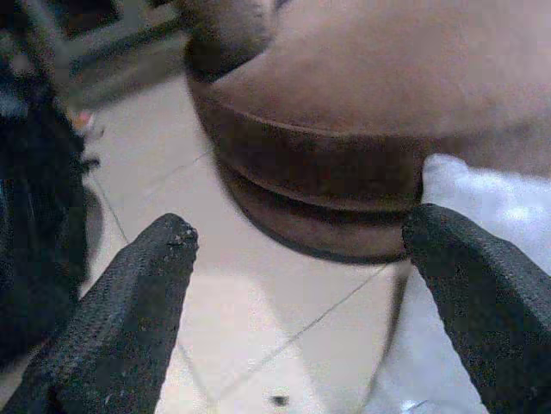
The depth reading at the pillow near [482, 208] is 44.1 cm.
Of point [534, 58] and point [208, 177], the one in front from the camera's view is point [534, 58].
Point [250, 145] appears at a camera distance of 53.9 cm.
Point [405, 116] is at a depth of 43.1 cm.
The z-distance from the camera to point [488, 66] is 43.6 cm.
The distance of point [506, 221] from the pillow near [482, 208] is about 3.3 cm.
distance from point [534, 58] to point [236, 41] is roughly 39.2 cm
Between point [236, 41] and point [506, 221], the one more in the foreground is point [506, 221].
